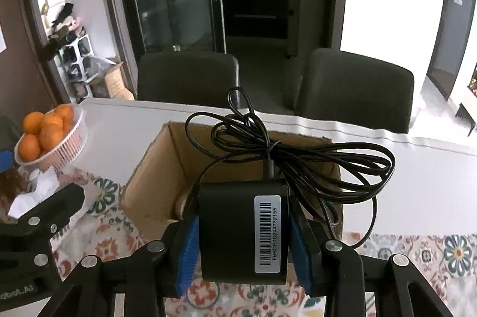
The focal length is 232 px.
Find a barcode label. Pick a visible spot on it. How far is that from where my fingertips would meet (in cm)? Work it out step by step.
Where the fingertips would meet: pixel (245, 206), depth ≈ 12.9 cm
Barcode label: pixel (268, 234), depth ≈ 10.0 cm
Forward = object depth - fingertip depth = 10.0 - 12.9 = -2.9 cm
Right of the fingertips ≈ 1.0 cm
Down from the fingertips ≈ 0.5 cm
Total distance = √(forward² + right² + down²) = √((-2.9)² + 1.0² + 0.5²) = 3.1 cm
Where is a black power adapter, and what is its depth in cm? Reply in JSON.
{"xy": [242, 230], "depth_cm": 10.2}
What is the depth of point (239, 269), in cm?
9.9
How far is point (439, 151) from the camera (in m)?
0.453
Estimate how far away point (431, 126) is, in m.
1.680
